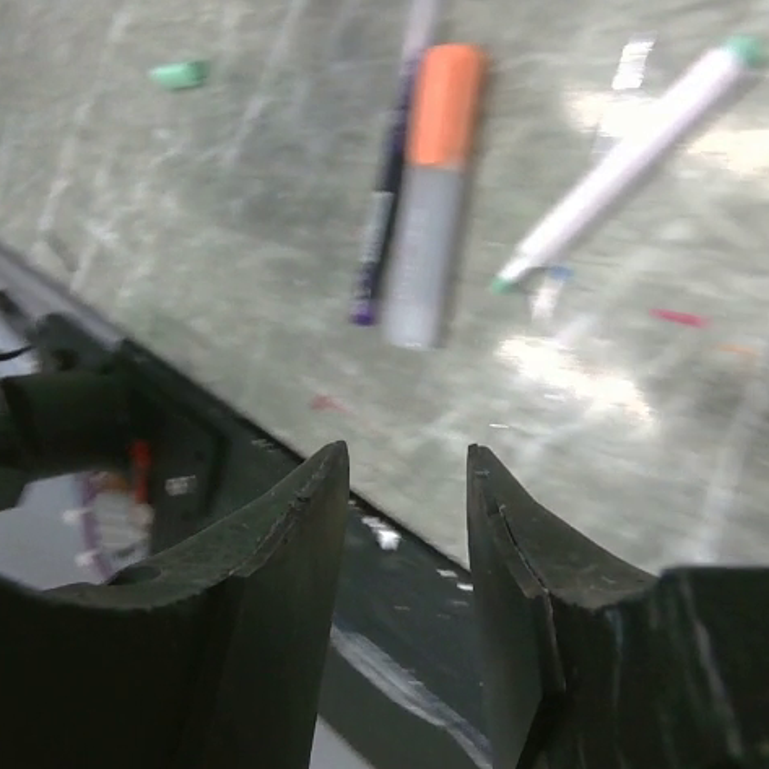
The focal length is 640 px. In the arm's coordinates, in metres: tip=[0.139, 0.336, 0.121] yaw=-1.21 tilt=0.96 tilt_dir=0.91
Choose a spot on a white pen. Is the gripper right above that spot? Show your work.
White pen: at (701, 86)
Where the gripper would land: (589, 410)
Error right in the picture: about 0.038 m
Error up in the picture: about 0.105 m
Picture right, in the arm's axes = (cos(yaw), sin(yaw)) = (cos(-1.21), sin(-1.21)) = (0.353, -0.936)
Picture up, in the arm's axes = (-sin(yaw), cos(yaw)) = (0.936, 0.353)
Move = error right * picture right + error up * picture up = 0.038 * (0.353, -0.936) + 0.105 * (0.936, 0.353) = (0.112, 0.001) m
Target = tip + move = (0.139, 0.336) + (0.112, 0.001) = (0.251, 0.337) m
Length of the move = sqrt(0.112^2 + 0.001^2) = 0.112 m
Lined up (within 0.02 m)? 0.112 >= 0.02, so no
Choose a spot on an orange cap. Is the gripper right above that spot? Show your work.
Orange cap: at (452, 70)
Where the gripper would land: (589, 410)
Error right in the picture: about -0.048 m
Error up in the picture: about 0.126 m
Picture right, in the arm's axes = (cos(yaw), sin(yaw)) = (cos(-1.21), sin(-1.21)) = (0.353, -0.936)
Picture up, in the arm's axes = (-sin(yaw), cos(yaw)) = (0.936, 0.353)
Move = error right * picture right + error up * picture up = -0.048 * (0.353, -0.936) + 0.126 * (0.936, 0.353) = (0.101, 0.089) m
Target = tip + move = (0.139, 0.336) + (0.101, 0.089) = (0.240, 0.425) m
Length of the move = sqrt(0.101^2 + 0.089^2) = 0.135 m
Lined up (within 0.02 m)? 0.135 >= 0.02, so no
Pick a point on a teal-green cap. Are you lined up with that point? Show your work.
Teal-green cap: at (745, 46)
Where the gripper would land: (589, 410)
Error right in the picture: about 0.049 m
Error up in the picture: about 0.116 m
Picture right, in the arm's axes = (cos(yaw), sin(yaw)) = (cos(-1.21), sin(-1.21)) = (0.353, -0.936)
Picture up, in the arm's axes = (-sin(yaw), cos(yaw)) = (0.936, 0.353)
Move = error right * picture right + error up * picture up = 0.049 * (0.353, -0.936) + 0.116 * (0.936, 0.353) = (0.126, -0.005) m
Target = tip + move = (0.139, 0.336) + (0.126, -0.005) = (0.265, 0.331) m
Length of the move = sqrt(0.126^2 + (-0.005)^2) = 0.126 m
Lined up (within 0.02 m)? 0.126 >= 0.02, so no
